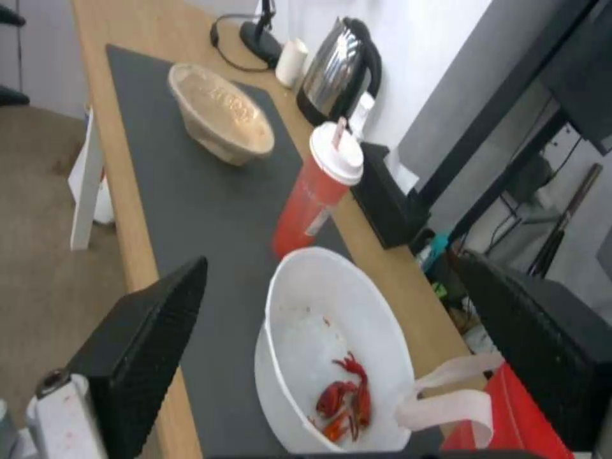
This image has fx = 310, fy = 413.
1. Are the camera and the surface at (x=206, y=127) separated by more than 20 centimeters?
Yes.
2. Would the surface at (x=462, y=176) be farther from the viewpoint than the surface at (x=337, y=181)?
Yes.
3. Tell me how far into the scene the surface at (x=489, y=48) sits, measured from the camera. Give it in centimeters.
76.8 centimeters.
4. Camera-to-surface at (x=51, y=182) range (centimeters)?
129.0 centimeters.
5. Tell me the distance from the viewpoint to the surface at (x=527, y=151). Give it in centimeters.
116.8 centimeters.
